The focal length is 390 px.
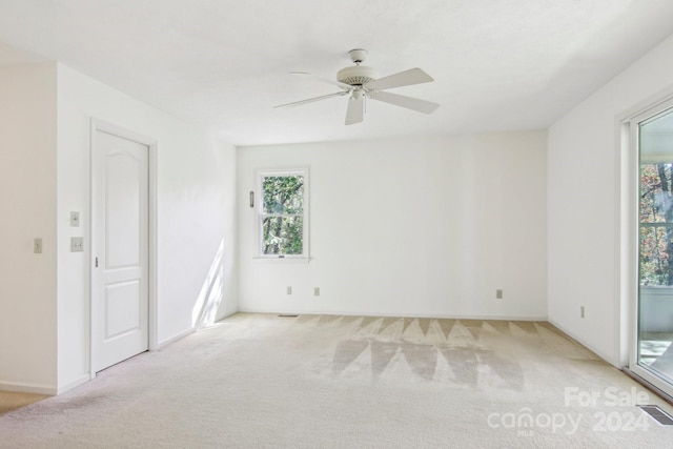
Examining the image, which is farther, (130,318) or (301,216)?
(301,216)

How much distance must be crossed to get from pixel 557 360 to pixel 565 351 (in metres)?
0.30

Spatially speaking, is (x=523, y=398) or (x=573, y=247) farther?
(x=573, y=247)

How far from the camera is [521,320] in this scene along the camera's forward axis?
16.7 feet

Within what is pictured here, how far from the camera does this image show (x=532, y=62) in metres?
2.98

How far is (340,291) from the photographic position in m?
5.59

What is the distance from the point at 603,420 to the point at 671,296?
1109 mm

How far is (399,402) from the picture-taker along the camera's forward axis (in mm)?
2725

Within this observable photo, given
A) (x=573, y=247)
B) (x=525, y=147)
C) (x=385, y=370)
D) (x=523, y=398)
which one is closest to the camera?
(x=523, y=398)

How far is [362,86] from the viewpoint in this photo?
2803 mm

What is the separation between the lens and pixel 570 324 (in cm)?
431

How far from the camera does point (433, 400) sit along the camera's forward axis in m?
2.75

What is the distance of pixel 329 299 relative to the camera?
5609 mm

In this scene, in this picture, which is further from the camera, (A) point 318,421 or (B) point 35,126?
(B) point 35,126

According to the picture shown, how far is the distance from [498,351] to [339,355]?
1.55 meters

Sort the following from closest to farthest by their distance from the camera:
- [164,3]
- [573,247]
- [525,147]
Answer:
[164,3], [573,247], [525,147]

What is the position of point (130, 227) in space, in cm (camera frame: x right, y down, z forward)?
(-196, 3, 374)

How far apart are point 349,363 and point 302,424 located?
3.74ft

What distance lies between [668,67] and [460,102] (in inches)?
64.2

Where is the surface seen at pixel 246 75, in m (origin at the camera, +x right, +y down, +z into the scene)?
(-0.73, -1.20, 3.16)

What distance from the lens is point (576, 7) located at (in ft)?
7.27

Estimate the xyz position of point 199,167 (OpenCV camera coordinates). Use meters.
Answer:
(-1.69, -0.70, 4.84)

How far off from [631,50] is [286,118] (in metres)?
3.12
